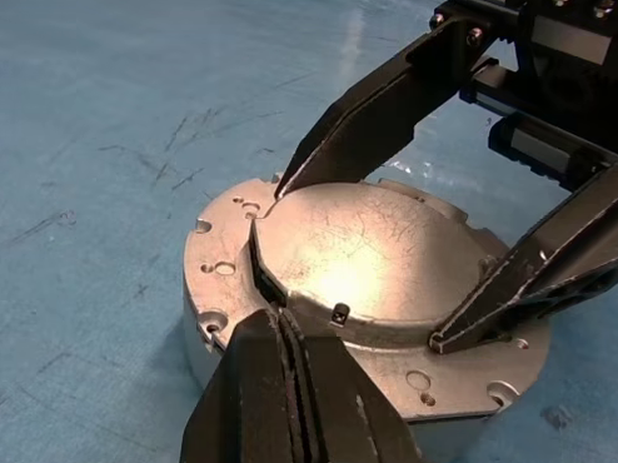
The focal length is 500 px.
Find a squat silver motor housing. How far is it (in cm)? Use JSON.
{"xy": [377, 260], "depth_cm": 12.6}
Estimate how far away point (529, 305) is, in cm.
10.9
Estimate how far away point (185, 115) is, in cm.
26.3
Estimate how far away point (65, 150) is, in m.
0.226
